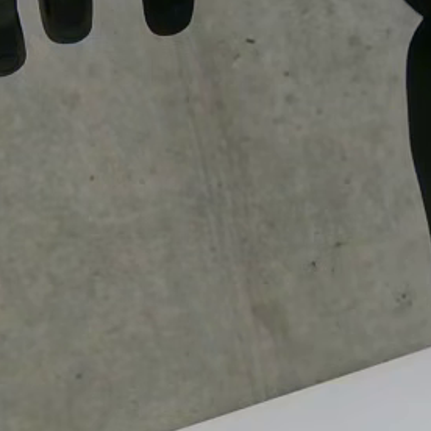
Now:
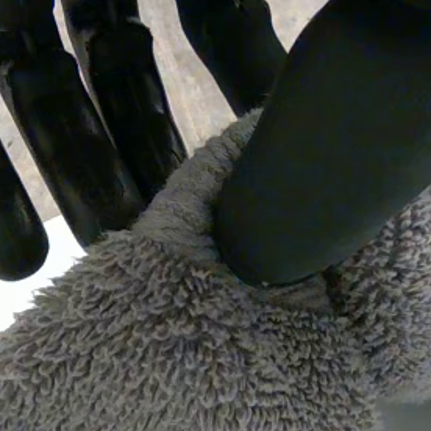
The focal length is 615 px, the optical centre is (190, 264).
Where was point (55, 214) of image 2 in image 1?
out of view
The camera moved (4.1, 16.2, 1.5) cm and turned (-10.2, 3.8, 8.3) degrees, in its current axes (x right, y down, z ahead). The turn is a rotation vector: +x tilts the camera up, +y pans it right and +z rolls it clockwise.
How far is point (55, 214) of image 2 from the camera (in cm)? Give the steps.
Same point in image 1: out of view, so can't triangulate
Depth ≈ 73.3 cm
